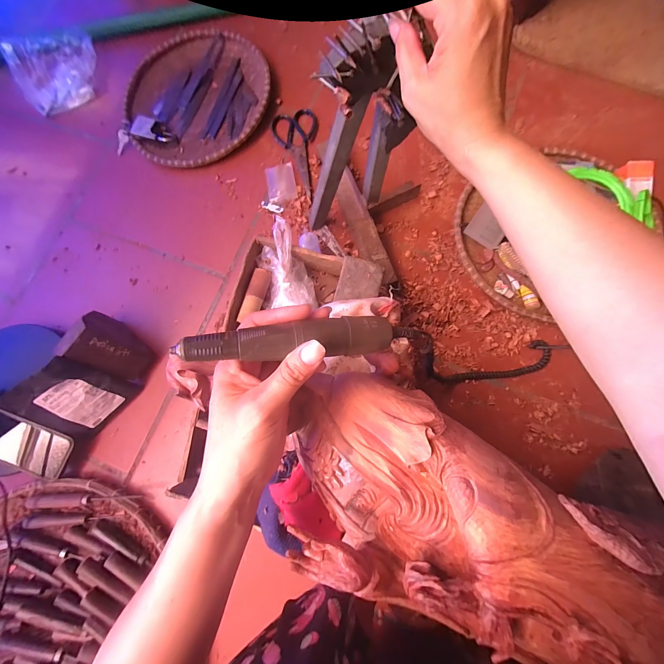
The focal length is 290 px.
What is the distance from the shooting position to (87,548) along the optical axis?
0.48m

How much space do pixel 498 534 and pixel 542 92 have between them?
793mm

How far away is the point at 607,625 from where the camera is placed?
0.642ft

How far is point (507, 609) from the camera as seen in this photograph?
0.605 feet

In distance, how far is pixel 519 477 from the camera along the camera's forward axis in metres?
0.22

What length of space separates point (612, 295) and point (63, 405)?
68.9 centimetres

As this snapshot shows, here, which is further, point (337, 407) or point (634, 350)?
point (337, 407)

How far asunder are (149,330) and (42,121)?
59.1 centimetres

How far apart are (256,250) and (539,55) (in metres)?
0.72

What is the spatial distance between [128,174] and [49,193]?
178mm

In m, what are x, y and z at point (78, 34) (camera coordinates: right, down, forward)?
(-0.562, -0.658, 0.641)

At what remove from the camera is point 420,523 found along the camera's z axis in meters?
0.21

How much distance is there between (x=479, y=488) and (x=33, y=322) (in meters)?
0.81

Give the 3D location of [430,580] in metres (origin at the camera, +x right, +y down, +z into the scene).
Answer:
(0.064, 0.161, 0.187)

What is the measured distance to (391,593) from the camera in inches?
8.24

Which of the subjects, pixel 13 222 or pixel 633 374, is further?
pixel 13 222

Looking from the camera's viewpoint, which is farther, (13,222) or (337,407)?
(13,222)

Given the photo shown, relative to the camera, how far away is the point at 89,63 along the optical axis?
655 millimetres

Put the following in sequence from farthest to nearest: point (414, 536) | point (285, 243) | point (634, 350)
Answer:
point (285, 243) → point (414, 536) → point (634, 350)

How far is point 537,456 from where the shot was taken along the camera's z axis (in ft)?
1.53

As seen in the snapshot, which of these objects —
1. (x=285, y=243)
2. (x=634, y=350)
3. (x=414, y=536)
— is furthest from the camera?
(x=285, y=243)

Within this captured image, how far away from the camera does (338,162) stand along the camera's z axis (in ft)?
1.35

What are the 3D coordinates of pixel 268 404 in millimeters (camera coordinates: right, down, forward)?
(-39, 45, 179)
